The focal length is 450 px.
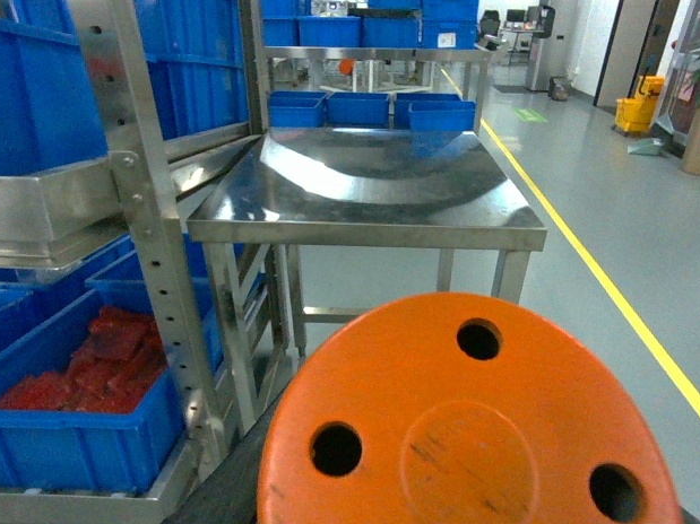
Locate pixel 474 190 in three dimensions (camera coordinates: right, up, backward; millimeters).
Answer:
(225, 130, -821)

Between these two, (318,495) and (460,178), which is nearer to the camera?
(318,495)

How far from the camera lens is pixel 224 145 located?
96.3 cm

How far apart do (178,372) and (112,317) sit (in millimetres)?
457

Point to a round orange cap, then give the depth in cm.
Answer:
[466,426], 7.1 cm

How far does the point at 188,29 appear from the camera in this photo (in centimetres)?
90.4

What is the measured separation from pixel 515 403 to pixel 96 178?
59.3 centimetres

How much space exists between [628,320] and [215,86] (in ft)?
5.766

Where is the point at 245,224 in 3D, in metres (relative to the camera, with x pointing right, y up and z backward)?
(-0.157, 0.057, -0.689)

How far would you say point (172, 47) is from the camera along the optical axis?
0.870 metres

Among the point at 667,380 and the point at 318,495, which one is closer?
the point at 318,495

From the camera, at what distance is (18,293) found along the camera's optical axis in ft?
3.671

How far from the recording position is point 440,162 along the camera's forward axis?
3.197 ft

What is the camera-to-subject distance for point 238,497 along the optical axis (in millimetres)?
75

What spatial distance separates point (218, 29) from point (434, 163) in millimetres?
582

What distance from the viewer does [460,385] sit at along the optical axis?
7.5 cm

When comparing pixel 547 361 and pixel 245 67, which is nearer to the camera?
pixel 547 361

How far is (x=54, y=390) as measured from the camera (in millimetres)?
867
